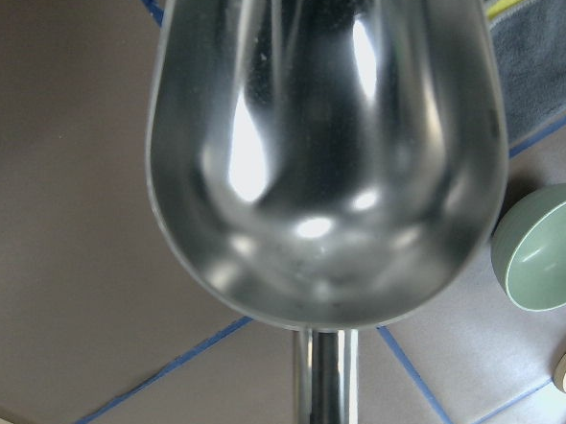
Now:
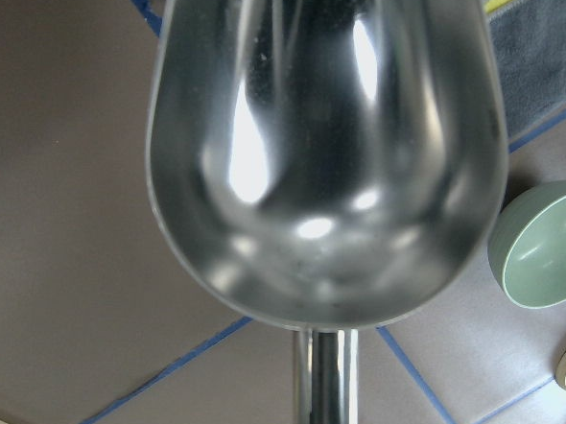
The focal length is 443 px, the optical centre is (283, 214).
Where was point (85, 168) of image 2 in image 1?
[87, 164]
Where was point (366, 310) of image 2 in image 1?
on the gripper
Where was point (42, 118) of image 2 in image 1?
[44, 113]
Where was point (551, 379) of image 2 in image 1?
[549, 381]
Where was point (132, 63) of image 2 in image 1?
[137, 58]
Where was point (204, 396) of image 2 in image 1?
[203, 395]
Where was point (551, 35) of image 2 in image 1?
[560, 36]
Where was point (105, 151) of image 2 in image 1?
[107, 147]
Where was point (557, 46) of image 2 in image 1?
out of view
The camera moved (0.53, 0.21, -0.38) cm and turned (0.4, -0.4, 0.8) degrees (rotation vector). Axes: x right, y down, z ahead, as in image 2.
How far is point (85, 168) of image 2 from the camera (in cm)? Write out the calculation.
Match in image 1: (87, 164)
Lens distortion: small
Corrected for the turn = (87, 164) rotated by (-0.4, 0.4, -0.8) degrees = (90, 170)
Shift in x = 90 − 85 = 5 px, too small to triangulate
Estimated depth ≈ 32.3 cm
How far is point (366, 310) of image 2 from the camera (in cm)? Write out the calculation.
Match in image 1: it moves with the camera, so can't triangulate
Estimated depth ≈ 12.5 cm
